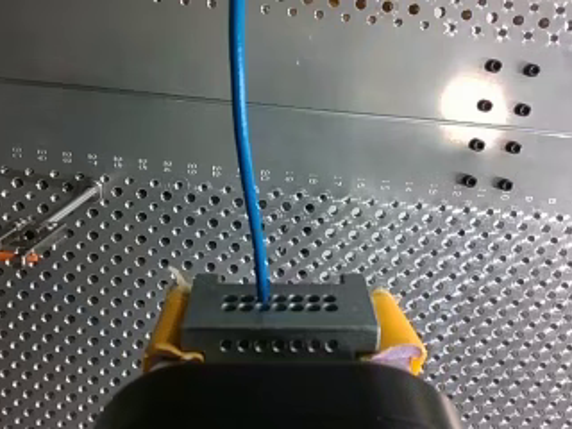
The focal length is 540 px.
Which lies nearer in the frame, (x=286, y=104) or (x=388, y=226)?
(x=286, y=104)

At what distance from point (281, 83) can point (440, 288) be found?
0.225 m

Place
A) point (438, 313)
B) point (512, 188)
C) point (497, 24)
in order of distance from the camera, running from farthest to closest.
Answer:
point (438, 313), point (512, 188), point (497, 24)

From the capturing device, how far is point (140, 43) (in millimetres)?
411

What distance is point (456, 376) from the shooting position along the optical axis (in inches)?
19.72

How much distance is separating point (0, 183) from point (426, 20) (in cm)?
36.0

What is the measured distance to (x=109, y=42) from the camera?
41.0 cm

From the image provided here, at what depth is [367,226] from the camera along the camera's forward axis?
0.460 metres

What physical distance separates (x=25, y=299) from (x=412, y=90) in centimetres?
37.0

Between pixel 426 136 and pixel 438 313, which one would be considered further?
pixel 438 313

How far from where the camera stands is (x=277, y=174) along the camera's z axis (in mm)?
443

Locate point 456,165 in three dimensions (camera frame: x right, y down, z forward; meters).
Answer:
(0.139, -0.040, 0.445)

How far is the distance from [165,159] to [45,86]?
0.106 m

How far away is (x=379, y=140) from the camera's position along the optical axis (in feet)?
1.435

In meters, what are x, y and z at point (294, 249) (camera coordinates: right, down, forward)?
(0.007, 0.030, 0.461)

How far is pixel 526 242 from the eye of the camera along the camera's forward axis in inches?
18.34

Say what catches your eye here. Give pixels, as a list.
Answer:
- cable [243, 134]
- grey connector [281, 310]

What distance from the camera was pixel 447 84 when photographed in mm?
427
